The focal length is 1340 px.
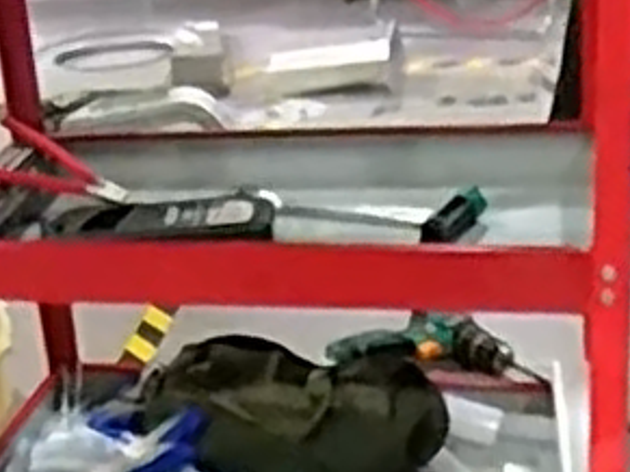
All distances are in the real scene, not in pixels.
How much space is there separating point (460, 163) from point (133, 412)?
1.488 feet

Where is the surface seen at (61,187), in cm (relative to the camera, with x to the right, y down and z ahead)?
(-26.2, -5.0, 136.4)

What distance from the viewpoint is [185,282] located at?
127.1 cm

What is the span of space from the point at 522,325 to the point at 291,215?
478 mm

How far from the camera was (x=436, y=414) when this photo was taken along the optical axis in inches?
54.39

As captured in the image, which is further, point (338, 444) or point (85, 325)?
point (85, 325)

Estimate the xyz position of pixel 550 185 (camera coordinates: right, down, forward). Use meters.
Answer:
(0.241, -0.054, 1.436)

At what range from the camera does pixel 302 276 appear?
4.152 feet

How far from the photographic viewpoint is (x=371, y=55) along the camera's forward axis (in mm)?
2955

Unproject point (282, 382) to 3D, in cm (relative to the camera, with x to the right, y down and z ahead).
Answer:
(-3.6, 15.3, 141.9)

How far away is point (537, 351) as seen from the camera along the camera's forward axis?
173.4 cm

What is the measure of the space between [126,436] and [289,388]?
20.2 cm

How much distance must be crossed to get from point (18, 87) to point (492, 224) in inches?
20.32

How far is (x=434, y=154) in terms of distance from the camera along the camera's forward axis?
4.783 ft

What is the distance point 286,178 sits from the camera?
1510 millimetres

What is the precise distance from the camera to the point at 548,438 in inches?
57.81

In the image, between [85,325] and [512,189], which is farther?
[85,325]

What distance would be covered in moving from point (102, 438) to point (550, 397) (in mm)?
488

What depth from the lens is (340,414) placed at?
4.510ft

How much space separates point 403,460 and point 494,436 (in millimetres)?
158
